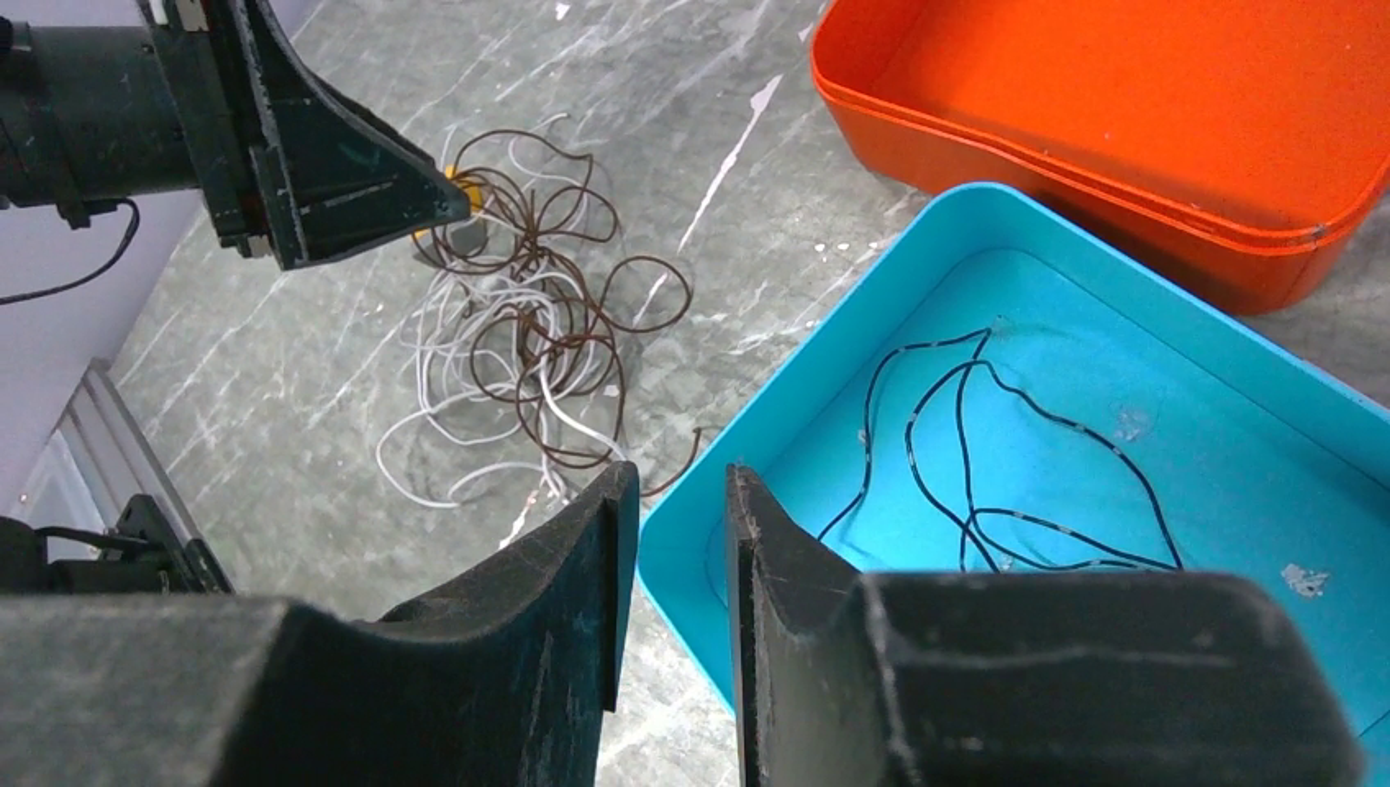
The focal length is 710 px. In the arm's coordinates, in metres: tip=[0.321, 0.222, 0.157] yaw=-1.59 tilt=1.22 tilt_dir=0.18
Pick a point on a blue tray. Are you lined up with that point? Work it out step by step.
Blue tray: pixel (769, 410)
Where the gripper would land if lowered vertically: (872, 541)
Offset right in the picture ~ -0.023 m
Offset up in the picture ~ 0.045 m
Picture right, in the arm's axes = (cos(yaw), sin(yaw)) = (cos(-1.59), sin(-1.59)) = (-0.019, -1.000)
Picture up, in the arm's axes = (-sin(yaw), cos(yaw)) = (1.000, -0.019)
Move = offset right * picture right + offset up * picture up = -0.023 * (-0.019, -1.000) + 0.045 * (1.000, -0.019) = (0.045, 0.022) m
Target = tip + move = (0.321, 0.222) + (0.045, 0.022) = (0.366, 0.244) m
Distance to move = sqrt(0.045**2 + 0.022**2) = 0.050 m
Lined up (within 0.02 m)? 0.050 >= 0.02, so no
